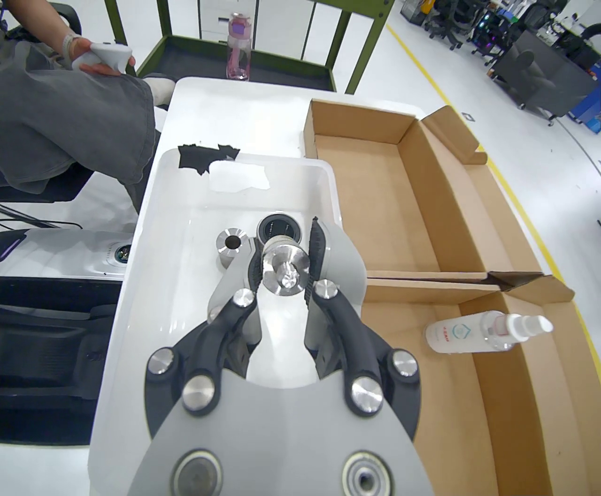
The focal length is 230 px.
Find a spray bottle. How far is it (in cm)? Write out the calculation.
Pixel: (473, 331)
Edge pixels: (488, 311), (490, 352)
Size in the image = sqrt((490 - 488)**2 + (352 - 311)**2) = 41 px
Real size ~ 4.1 cm
Distance = focal length * real size / size in the image = 230 * 4.1 / 41 = 23.0 cm
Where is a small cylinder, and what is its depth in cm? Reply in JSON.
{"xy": [230, 244], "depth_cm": 26.9}
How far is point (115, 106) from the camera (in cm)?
38.3
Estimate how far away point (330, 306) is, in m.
0.082
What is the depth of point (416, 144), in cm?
41.6
